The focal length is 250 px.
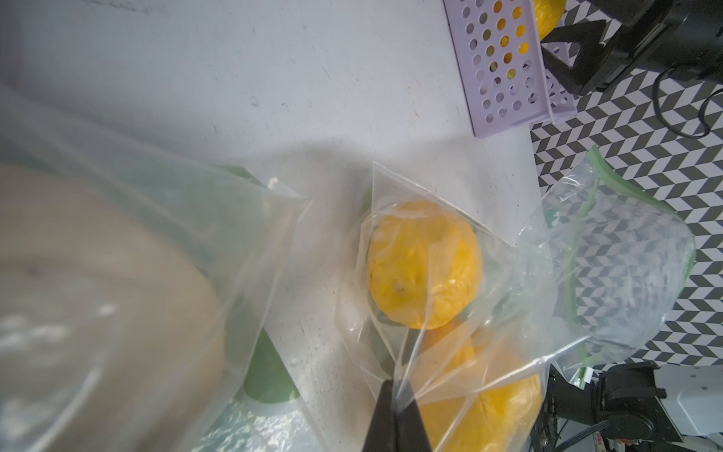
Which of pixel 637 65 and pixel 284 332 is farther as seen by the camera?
pixel 637 65

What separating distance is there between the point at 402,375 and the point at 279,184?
0.114 meters

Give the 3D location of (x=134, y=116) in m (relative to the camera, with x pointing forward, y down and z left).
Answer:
(0.090, -0.042, 0.088)

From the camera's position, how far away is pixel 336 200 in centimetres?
15.2

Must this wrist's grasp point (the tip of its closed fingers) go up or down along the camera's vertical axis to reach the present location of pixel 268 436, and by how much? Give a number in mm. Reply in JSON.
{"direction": "down", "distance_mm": 32}

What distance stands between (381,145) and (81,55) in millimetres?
143

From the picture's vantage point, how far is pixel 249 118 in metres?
0.119

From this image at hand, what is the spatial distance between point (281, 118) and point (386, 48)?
0.392 feet

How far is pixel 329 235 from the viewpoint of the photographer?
14.7 centimetres

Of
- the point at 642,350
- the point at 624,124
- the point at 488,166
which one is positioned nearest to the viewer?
the point at 488,166

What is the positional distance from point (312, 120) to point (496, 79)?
22.6 centimetres

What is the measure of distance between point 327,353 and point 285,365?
0.024 meters

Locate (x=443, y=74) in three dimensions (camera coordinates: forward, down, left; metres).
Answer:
(0.263, -0.163, -0.064)

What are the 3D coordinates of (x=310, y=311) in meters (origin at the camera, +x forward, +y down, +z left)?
(0.136, 0.035, 0.038)

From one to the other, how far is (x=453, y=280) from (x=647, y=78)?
1.927 feet

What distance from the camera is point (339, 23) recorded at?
6.45 inches

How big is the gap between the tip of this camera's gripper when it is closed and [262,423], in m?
0.063

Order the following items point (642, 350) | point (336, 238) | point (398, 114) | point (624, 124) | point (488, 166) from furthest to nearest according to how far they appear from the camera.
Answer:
point (642, 350) > point (624, 124) > point (488, 166) > point (398, 114) > point (336, 238)

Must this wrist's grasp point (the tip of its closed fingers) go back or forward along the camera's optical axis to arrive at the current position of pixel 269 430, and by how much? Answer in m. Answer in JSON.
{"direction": "forward", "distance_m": 0.020}

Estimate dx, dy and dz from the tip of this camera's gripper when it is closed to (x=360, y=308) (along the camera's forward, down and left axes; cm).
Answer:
(6.2, -1.2, 1.3)

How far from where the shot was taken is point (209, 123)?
107 millimetres

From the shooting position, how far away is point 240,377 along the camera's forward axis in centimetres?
10.7

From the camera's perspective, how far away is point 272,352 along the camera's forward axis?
4.68 inches

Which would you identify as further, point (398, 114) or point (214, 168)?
point (398, 114)

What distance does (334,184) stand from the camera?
15.2 cm

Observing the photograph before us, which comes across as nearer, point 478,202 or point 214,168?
point 214,168

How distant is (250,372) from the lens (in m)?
0.110
